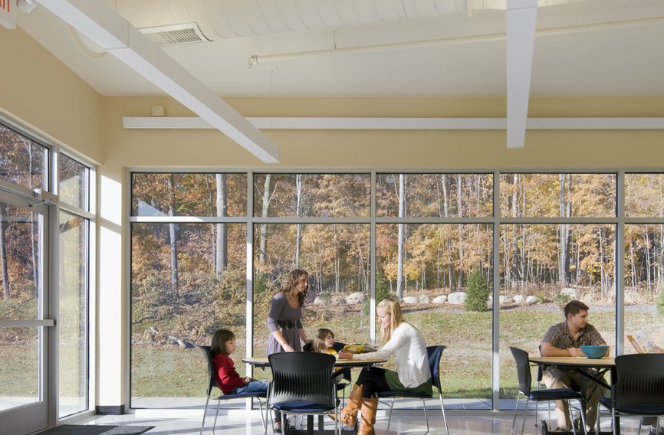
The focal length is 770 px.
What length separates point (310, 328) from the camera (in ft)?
30.5

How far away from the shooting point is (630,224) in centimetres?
907

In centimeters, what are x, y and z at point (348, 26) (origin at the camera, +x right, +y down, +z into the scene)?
(15, -166, 672)

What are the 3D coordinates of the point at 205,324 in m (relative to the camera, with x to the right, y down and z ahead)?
(-1.52, 1.29, 9.42)

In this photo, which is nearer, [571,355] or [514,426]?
[571,355]

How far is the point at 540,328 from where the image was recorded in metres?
9.11

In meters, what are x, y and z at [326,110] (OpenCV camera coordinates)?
(-0.06, -1.30, 9.40)

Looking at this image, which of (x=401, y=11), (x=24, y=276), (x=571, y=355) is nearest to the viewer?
(x=401, y=11)

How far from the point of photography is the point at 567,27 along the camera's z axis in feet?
21.4

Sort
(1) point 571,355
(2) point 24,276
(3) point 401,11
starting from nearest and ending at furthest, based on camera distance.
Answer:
(3) point 401,11
(1) point 571,355
(2) point 24,276

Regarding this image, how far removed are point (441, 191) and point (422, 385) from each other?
125 inches

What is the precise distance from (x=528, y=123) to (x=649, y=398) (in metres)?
4.06

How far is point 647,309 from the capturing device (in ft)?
29.5

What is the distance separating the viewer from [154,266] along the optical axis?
9498 millimetres

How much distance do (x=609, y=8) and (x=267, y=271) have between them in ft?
16.3

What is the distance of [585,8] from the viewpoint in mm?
6367

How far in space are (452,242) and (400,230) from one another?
2.12ft

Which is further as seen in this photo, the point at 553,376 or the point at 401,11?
the point at 553,376

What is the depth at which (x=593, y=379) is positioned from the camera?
6.90m

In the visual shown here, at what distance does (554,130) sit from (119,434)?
19.3 feet

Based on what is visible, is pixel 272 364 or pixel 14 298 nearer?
pixel 272 364

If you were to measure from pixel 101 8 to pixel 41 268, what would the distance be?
14.3 ft

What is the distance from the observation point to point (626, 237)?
909cm
